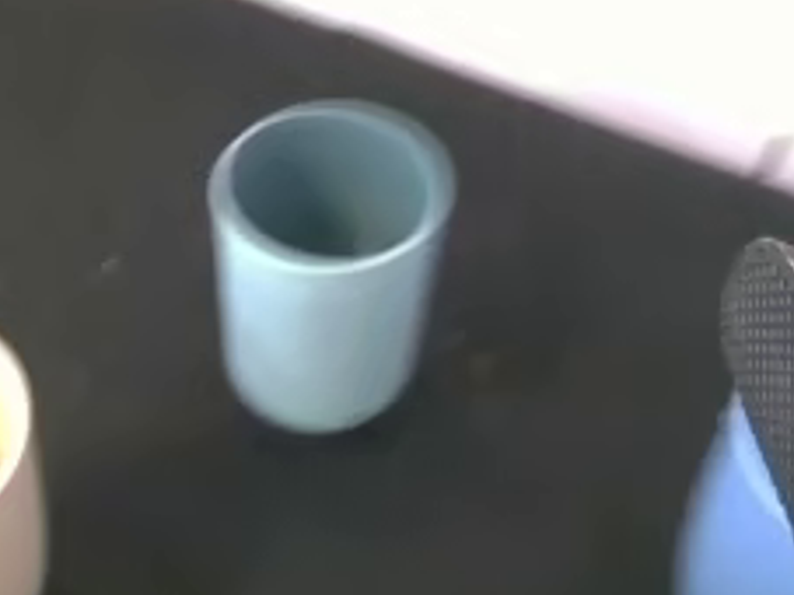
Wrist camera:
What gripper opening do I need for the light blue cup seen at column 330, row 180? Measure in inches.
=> around 2.6 in
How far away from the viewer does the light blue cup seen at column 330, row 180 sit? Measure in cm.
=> around 38.7 cm
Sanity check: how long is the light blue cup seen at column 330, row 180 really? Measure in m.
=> around 0.110 m
